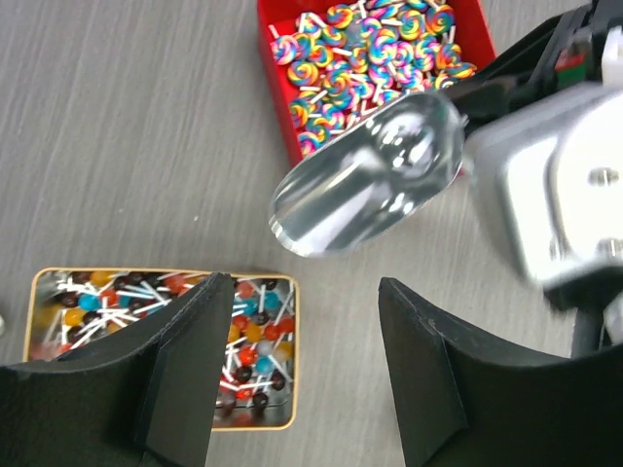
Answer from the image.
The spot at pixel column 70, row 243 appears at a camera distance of 31.8 cm.
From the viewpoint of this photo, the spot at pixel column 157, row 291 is 30.6 cm away.
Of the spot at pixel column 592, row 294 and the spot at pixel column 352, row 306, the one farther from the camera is the spot at pixel column 352, row 306.
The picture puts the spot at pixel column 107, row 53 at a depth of 33.5 cm.
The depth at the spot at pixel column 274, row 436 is 32.6 cm.
